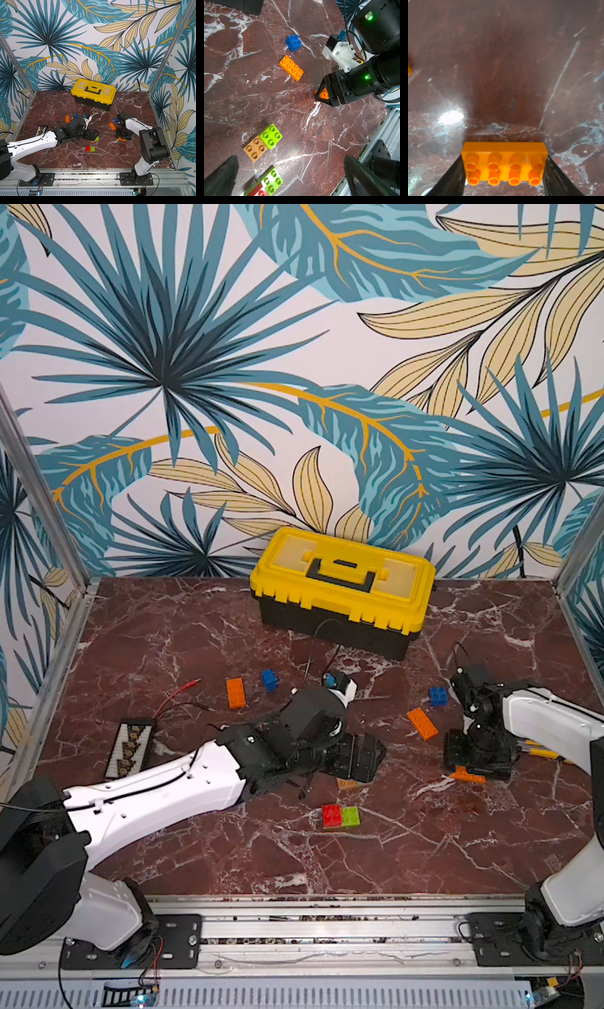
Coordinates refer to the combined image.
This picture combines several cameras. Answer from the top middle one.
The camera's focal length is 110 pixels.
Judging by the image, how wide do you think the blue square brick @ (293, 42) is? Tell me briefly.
The blue square brick @ (293, 42): about 3.7 centimeters.
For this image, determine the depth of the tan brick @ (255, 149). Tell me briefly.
Close to 20.5 centimeters.
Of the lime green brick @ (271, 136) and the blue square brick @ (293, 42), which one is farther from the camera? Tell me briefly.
The blue square brick is further away.
